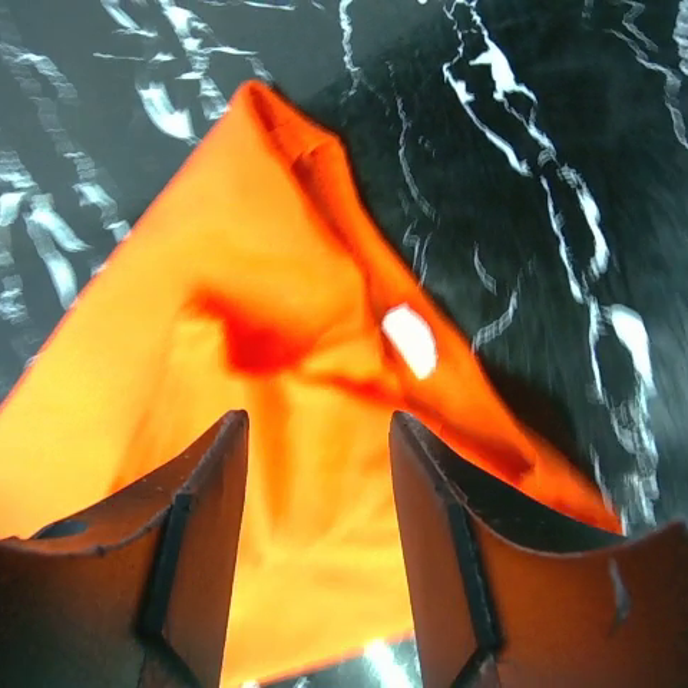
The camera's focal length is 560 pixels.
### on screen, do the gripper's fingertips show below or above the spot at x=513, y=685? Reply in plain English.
The gripper's fingertips appear above the spot at x=513, y=685 in the camera image.

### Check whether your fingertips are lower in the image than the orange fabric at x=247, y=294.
Yes.

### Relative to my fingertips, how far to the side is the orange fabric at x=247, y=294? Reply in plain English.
About 2.9 cm left.

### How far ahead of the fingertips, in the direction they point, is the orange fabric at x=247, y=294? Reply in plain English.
8.4 cm in the pointing direction.

